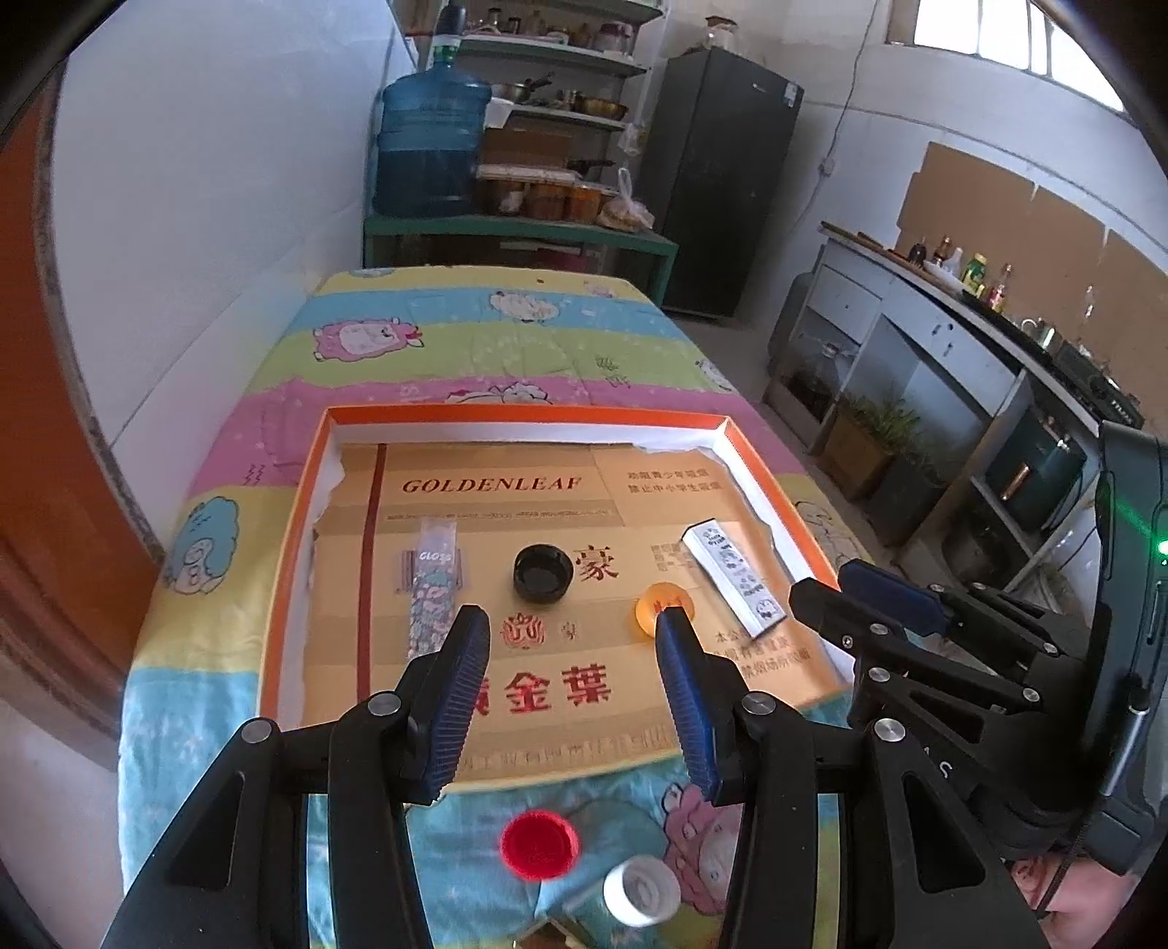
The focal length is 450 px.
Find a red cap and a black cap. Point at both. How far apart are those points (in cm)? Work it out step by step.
Red cap: at (537, 844), depth ≈ 14.1 cm
Black cap: at (545, 571), depth ≈ 23.4 cm
Offset across the image ≈ 9.9 cm
Depth offset = 23.4 - 14.1 = 9.3 cm
Straight-line distance = √(offset across the image² + depth offset²) = √(9.9² + 9.3²) = 13.6 cm
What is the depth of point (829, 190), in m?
1.569
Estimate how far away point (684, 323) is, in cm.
215.2
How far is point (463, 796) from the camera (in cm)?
15.1
